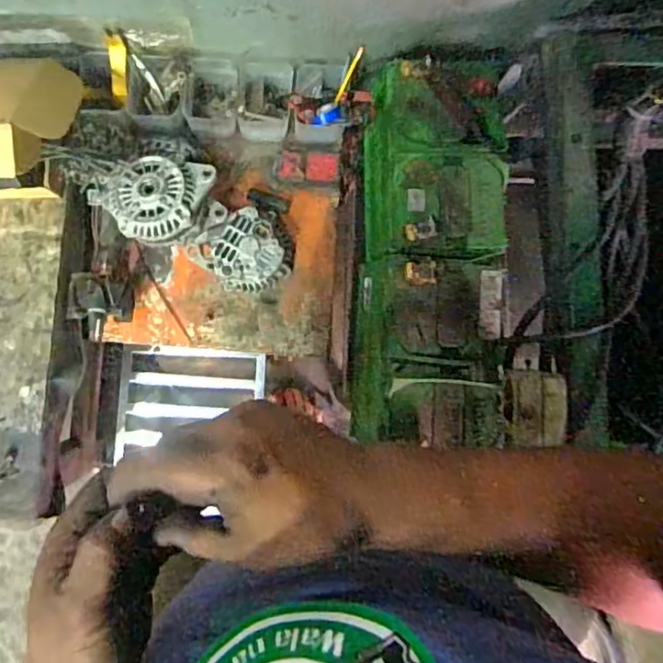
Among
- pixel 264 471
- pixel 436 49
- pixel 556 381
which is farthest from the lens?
pixel 436 49

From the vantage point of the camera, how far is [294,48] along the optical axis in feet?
2.906

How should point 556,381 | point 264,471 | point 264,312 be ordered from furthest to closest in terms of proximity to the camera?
1. point 264,312
2. point 556,381
3. point 264,471

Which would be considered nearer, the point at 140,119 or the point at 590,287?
the point at 590,287

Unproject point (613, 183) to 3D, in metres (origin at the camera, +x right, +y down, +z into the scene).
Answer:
(0.330, -0.183, 0.754)

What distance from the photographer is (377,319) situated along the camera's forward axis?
3.187 ft

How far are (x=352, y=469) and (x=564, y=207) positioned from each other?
54.9 cm

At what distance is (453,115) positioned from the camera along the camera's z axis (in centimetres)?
90.3

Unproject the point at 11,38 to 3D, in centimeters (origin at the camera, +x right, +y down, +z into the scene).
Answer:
(-51.2, -47.0, 84.2)

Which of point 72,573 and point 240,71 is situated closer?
point 72,573

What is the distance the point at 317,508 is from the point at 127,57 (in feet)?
2.743

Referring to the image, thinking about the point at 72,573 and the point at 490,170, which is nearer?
the point at 72,573

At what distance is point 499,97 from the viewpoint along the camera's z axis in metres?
0.951

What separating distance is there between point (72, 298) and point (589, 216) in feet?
2.379

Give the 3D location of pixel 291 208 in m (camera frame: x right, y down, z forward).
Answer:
(-0.071, -0.213, 1.008)

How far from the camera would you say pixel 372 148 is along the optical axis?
102.1cm

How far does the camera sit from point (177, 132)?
95.4cm

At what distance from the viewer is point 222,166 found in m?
1.006

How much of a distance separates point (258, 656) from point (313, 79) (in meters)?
0.823

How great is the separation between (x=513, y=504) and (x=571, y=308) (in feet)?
1.470

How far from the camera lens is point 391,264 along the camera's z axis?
914 mm

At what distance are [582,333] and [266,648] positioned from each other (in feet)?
1.787

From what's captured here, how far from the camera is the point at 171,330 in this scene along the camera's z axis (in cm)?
98.7
